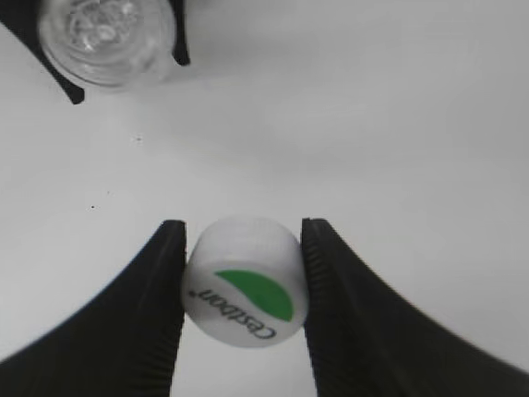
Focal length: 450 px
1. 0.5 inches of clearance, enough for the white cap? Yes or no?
no
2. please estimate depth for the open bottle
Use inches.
7.7
